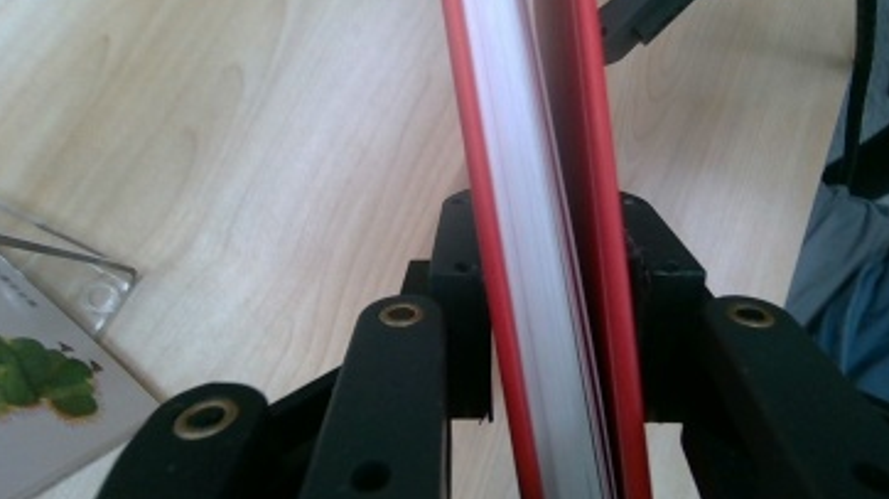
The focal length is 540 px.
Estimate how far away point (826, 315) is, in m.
0.38
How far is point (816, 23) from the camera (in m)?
0.38
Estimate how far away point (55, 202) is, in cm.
25.7
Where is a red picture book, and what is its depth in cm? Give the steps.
Position in the image: (526, 57)
Endpoints: (477, 230), (620, 212)
Size in pixels = √((620 - 477)² + (230 - 212)²) = 144 px
Real size ≈ 1.9 cm
Distance = focal length × real size / size in pixels = 540 × 1.9 / 144 = 7.1 cm
